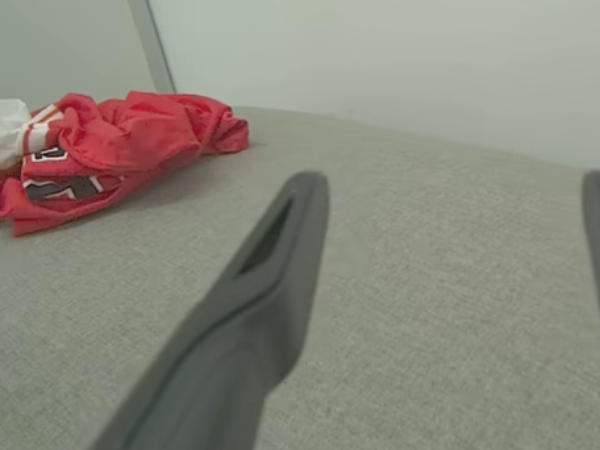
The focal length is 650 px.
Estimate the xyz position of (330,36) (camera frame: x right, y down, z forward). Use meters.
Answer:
(0.039, -0.245, 0.823)

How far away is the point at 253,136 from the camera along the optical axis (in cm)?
60.1

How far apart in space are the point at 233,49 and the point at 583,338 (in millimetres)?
813

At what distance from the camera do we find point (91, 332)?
377 mm

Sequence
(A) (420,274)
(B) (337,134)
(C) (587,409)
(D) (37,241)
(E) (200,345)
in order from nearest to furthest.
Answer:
(E) (200,345), (C) (587,409), (A) (420,274), (D) (37,241), (B) (337,134)

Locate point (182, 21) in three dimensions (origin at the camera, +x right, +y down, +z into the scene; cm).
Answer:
(-18.3, -32.5, 105.6)

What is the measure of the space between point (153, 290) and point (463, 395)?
19.8 centimetres

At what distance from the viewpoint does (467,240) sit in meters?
0.37

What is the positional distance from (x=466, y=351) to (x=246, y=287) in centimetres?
22.4

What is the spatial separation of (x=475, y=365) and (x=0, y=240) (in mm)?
366

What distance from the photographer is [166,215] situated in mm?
480

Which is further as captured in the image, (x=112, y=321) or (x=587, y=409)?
(x=112, y=321)

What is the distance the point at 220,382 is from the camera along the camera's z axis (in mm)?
80

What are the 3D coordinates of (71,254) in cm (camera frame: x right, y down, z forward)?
(-14.3, 1.7, 46.1)

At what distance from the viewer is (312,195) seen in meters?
0.10

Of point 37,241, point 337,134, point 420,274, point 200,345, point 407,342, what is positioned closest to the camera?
point 200,345

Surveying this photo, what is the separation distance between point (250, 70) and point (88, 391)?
71.7 centimetres

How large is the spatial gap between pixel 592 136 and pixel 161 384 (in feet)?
2.04

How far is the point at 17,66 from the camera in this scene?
995mm

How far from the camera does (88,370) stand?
0.35 metres

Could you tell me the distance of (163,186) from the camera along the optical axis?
52.8cm

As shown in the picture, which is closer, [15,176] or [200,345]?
[200,345]
